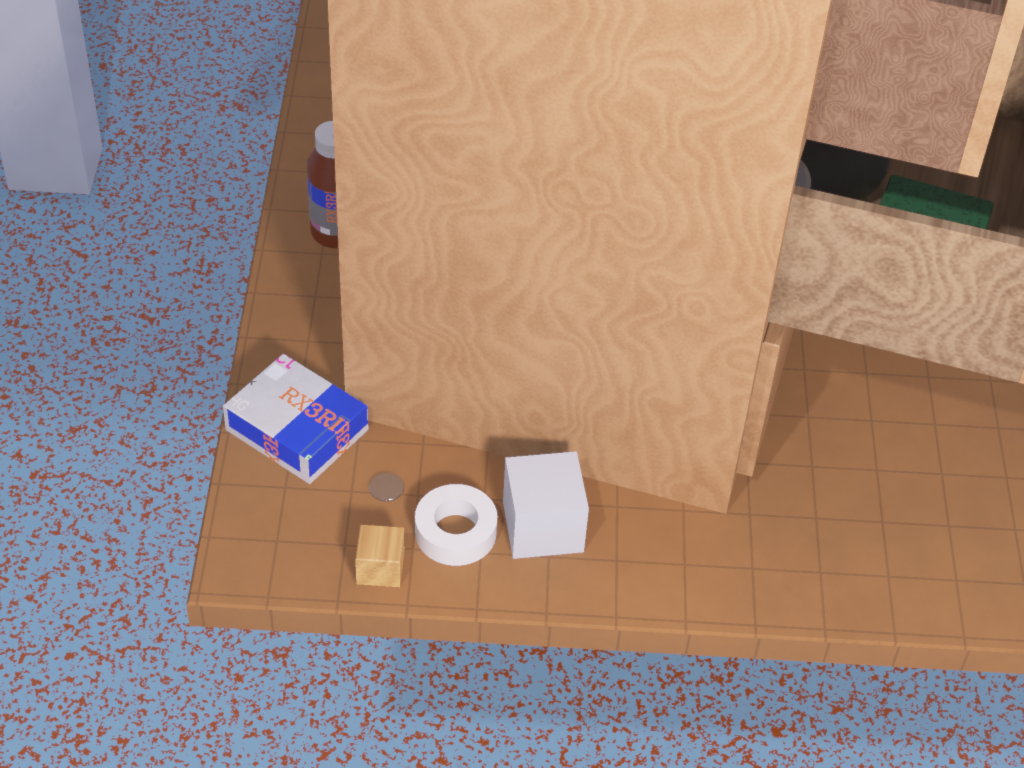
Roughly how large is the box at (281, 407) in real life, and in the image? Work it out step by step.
Real size ~ 9.1 cm
Edges: (246, 385), (346, 449)
Apparent size = sqrt((346 - 246)**2 + (449 - 385)**2) = 119 px
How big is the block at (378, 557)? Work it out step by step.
Real size ~ 4.2 cm
Edges: (377, 585), (381, 526)
Apparent size = sqrt((381 - 377)**2 + (585 - 526)**2) = 59 px
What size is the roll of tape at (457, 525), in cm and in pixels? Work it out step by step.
Real size ~ 5.8 cm
Edges: (415, 525), (496, 525)
Apparent size = 496 - 415 = 81 px
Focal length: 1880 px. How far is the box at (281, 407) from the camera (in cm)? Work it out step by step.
Depth = focal length * real size / apparent size = 1880 * 9.1 / 119 = 143.8 cm
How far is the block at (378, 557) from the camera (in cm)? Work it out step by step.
Depth = focal length * real size / apparent size = 1880 * 4.2 / 59 = 133.8 cm
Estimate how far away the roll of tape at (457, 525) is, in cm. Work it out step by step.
Depth = focal length * real size / apparent size = 1880 * 5.8 / 81 = 134.6 cm
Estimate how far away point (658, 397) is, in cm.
132.0
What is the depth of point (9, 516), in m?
2.41
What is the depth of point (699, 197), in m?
1.17
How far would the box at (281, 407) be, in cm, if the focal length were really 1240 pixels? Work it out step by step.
Depth = focal length * real size / apparent size = 1240 * 9.1 / 119 = 94.8 cm
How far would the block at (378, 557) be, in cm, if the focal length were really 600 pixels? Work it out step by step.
Depth = focal length * real size / apparent size = 600 * 4.2 / 59 = 42.7 cm
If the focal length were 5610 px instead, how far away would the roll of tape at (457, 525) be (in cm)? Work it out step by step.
Depth = focal length * real size / apparent size = 5610 * 5.8 / 81 = 401.7 cm
